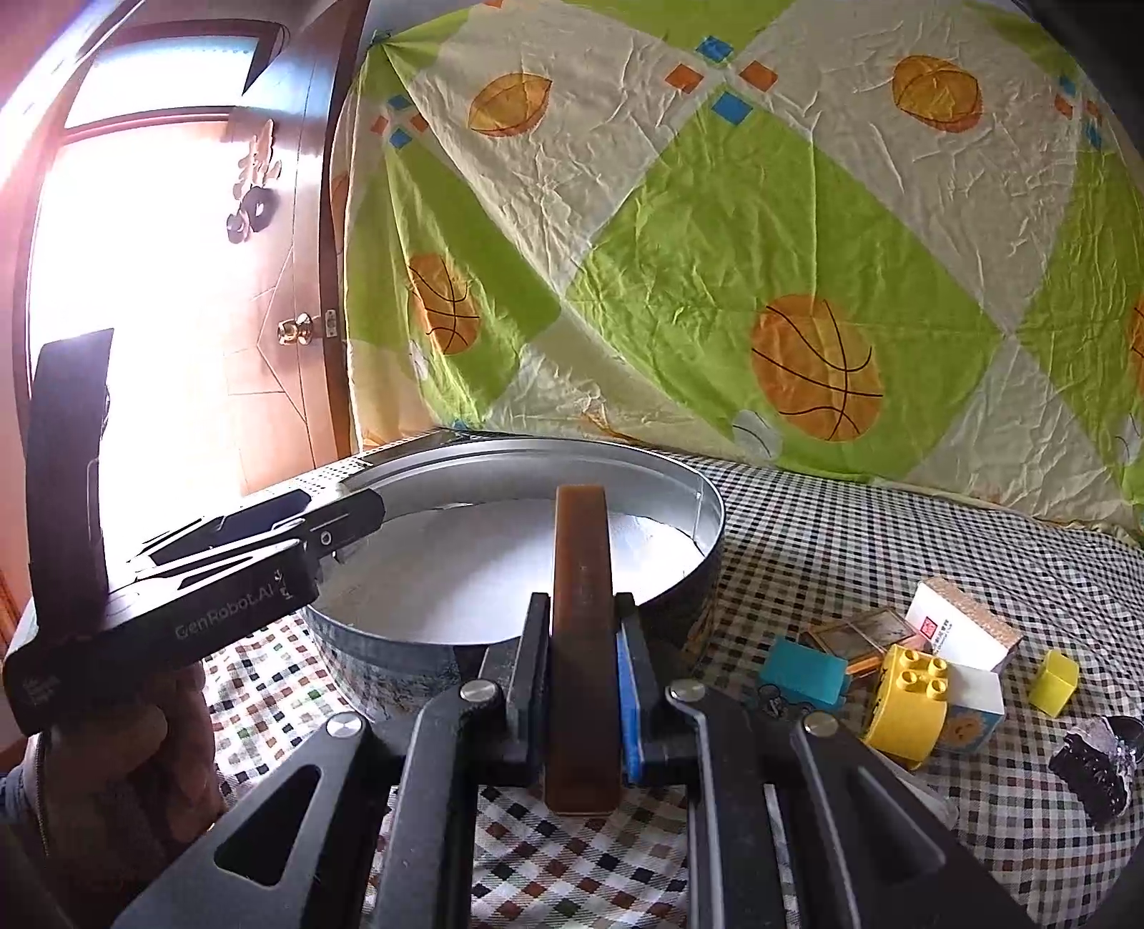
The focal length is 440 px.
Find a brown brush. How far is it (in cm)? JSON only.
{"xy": [581, 775], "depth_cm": 7.7}
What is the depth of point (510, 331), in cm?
57.7
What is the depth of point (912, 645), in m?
0.183
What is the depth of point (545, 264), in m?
0.515
